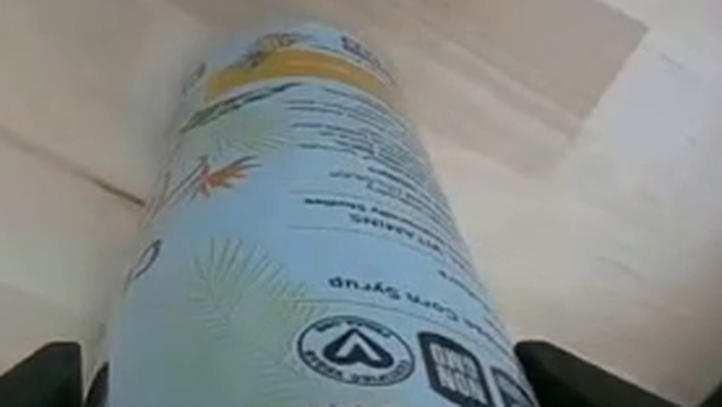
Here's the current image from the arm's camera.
Q: Depth order question: does the white can seen at (321, 382) come after the point at (665, 379) going away from the camera? Return a boolean.
A: false
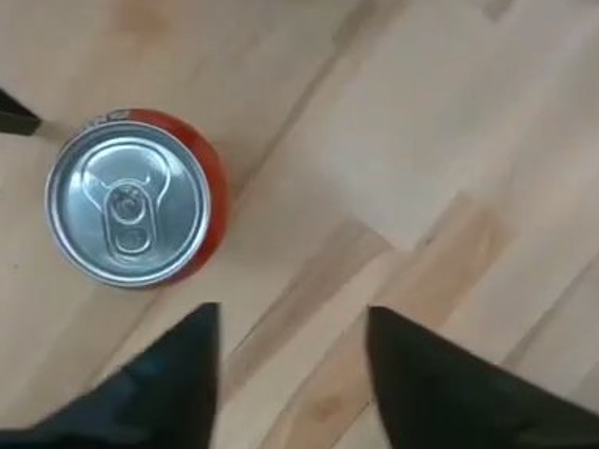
Q: Depth order question: does the orange can seen at (127, 219) come after the point at (30, 72) going away from the camera? Return a boolean.
A: false
